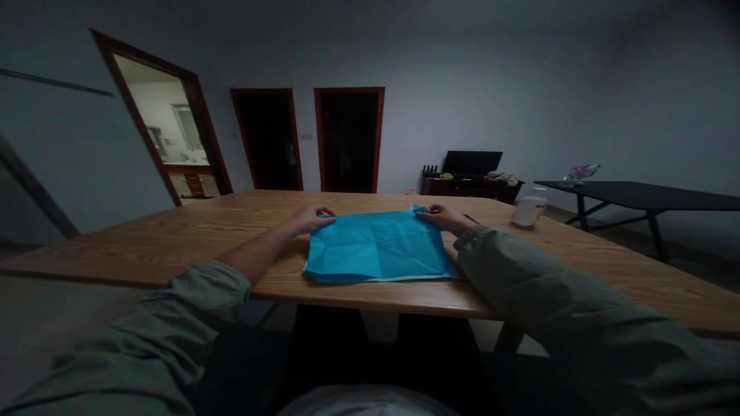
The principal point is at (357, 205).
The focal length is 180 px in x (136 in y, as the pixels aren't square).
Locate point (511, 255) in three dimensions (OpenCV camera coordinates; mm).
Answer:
(220, 95, 258)

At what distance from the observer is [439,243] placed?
0.372m

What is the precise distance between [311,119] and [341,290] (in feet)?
8.897

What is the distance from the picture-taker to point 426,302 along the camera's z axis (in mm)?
269

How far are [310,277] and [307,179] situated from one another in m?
2.604

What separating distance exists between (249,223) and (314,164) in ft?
7.311

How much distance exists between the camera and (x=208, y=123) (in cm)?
198.2

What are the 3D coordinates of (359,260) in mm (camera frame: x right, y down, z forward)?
(3, 144, 354)

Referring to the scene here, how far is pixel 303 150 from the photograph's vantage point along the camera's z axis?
8.360 ft

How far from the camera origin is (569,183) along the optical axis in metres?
1.395

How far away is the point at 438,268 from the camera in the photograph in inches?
13.05

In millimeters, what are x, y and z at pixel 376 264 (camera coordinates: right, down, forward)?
(36, 151, 345)

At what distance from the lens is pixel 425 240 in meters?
0.373

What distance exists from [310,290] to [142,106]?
3.644 m

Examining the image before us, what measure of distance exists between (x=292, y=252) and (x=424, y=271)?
0.905 feet

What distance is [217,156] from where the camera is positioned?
7.170 ft

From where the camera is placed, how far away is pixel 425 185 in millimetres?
2410
